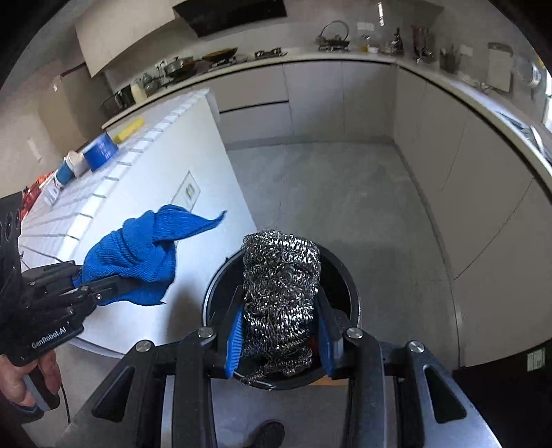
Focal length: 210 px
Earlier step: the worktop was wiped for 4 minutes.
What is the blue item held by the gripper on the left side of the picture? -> Cloth
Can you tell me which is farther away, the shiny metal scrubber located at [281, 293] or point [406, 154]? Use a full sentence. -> Depth comparison of the shiny metal scrubber located at [281, 293] and point [406, 154]: the farther is point [406, 154].
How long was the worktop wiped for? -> 4 minutes
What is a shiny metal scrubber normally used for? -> Scouring dirty pots and pans
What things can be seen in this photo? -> A kitchen with worktops, pale cupboards, a kettle, a blue cloth, a shiny metal scrubber and a round black container on the floor.
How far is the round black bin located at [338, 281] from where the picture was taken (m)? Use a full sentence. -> The depth at the round black bin located at [338, 281] is 0.31 m.
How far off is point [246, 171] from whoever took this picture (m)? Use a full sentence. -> The depth of point [246, 171] is 1.61 m.
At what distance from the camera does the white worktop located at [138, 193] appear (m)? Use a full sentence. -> The depth at the white worktop located at [138, 193] is 0.31 m.
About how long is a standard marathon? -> About 42 kilometres
